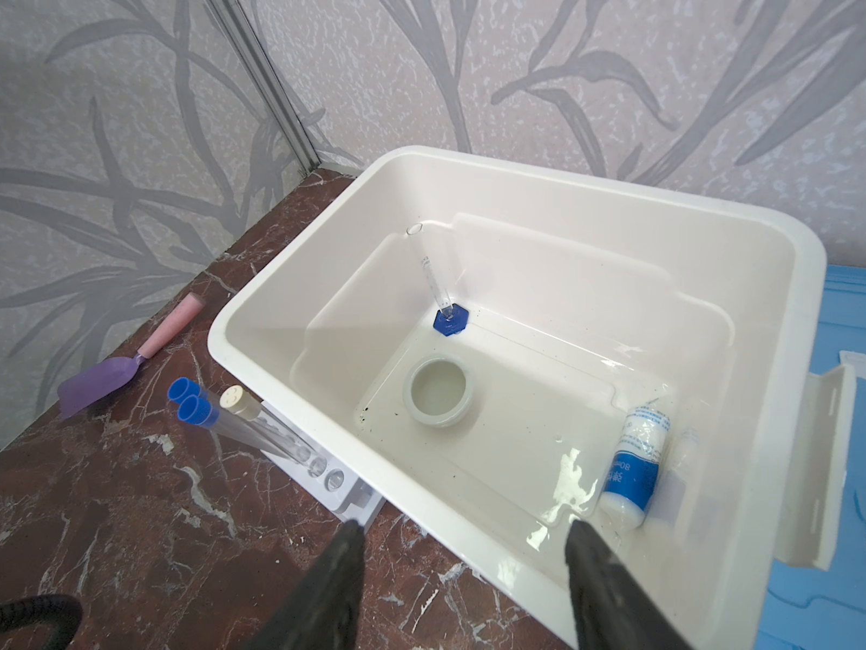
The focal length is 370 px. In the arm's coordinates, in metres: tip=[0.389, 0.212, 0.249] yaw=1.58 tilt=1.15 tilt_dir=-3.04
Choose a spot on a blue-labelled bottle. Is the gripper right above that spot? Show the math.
Blue-labelled bottle: at (635, 473)
Where the gripper would land: (492, 571)
Gap right in the picture: about 0.096 m
Gap up in the picture: about 0.071 m
Picture right, in the arm's axes = (cos(yaw), sin(yaw)) = (cos(1.58), sin(1.58)) = (-0.009, 1.000)
Picture up, in the arm's axes = (-sin(yaw), cos(yaw)) = (-1.000, -0.009)
Move = gap right * picture right + gap up * picture up = 0.096 * (-0.009, 1.000) + 0.071 * (-1.000, -0.009) = (-0.072, 0.095) m
New position = tip + move = (0.389, 0.212) + (-0.072, 0.095) = (0.317, 0.307) m
Length of the move = sqrt((-0.072)^2 + 0.095^2) = 0.119 m
Lined up (within 0.02 m)? 0.119 >= 0.02, so no
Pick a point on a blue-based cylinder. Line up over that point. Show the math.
Blue-based cylinder: at (448, 321)
Where the gripper would land: (492, 571)
Gap right in the picture: about -0.057 m
Gap up in the picture: about 0.252 m
Picture right, in the arm's axes = (cos(yaw), sin(yaw)) = (cos(1.58), sin(1.58)) = (-0.009, 1.000)
Picture up, in the arm's axes = (-sin(yaw), cos(yaw)) = (-1.000, -0.009)
Move = gap right * picture right + gap up * picture up = -0.057 * (-0.009, 1.000) + 0.252 * (-1.000, -0.009) = (-0.251, -0.059) m
New position = tip + move = (0.389, 0.212) + (-0.251, -0.059) = (0.138, 0.153) m
Length of the move = sqrt((-0.251)^2 + (-0.059)^2) = 0.258 m
Lined up before the move (within 0.02 m)? 0.258 >= 0.02, so no
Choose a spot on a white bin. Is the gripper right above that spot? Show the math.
White bin: at (516, 168)
Where the gripper would land: (492, 571)
Gap right in the picture: about 0.036 m
Gap up in the picture: about 0.250 m
Picture right, in the arm's axes = (cos(yaw), sin(yaw)) = (cos(1.58), sin(1.58)) = (-0.009, 1.000)
Picture up, in the arm's axes = (-sin(yaw), cos(yaw)) = (-1.000, -0.009)
Move = gap right * picture right + gap up * picture up = 0.036 * (-0.009, 1.000) + 0.250 * (-1.000, -0.009) = (-0.250, 0.034) m
New position = tip + move = (0.389, 0.212) + (-0.250, 0.034) = (0.139, 0.246) m
Length of the move = sqrt((-0.250)^2 + 0.034^2) = 0.252 m
Lined up (within 0.02 m)? 0.252 >= 0.02, so no
